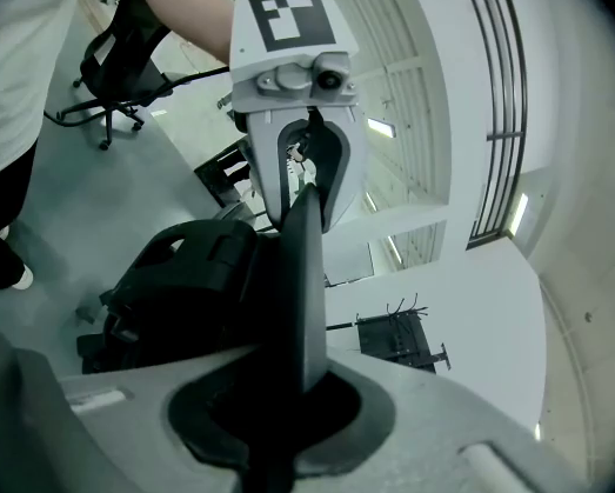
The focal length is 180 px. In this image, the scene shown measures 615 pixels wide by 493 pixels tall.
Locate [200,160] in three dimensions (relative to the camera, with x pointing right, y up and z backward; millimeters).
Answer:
(-1286, 1066, -1812)

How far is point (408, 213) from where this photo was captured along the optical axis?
70.09 inches

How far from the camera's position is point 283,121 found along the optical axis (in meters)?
0.143

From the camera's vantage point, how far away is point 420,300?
1936 mm

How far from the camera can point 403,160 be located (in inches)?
109.74

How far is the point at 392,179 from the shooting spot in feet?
12.183

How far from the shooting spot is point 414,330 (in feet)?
5.078

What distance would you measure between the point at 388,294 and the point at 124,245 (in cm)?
259.8

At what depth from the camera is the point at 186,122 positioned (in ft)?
5.510

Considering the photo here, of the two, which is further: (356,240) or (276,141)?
(356,240)

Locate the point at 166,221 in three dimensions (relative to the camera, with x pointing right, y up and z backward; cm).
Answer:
(-91.8, 16.7, -94.5)

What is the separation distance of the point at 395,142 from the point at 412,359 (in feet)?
10.662

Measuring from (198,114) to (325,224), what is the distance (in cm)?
304.9

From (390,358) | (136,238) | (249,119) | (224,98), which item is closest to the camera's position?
(249,119)

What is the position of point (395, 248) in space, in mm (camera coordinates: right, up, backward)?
(2305, -56, -4438)

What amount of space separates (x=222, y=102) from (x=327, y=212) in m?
3.951

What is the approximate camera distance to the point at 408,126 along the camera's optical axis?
2122 mm

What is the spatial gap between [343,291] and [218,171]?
222.0 centimetres

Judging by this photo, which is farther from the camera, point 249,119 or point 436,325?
point 436,325

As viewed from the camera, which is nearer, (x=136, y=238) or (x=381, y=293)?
(x=136, y=238)

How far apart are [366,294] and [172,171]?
8.260 ft

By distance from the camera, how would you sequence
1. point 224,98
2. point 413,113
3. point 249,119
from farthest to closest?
point 224,98, point 413,113, point 249,119

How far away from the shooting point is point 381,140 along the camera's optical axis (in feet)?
10.953
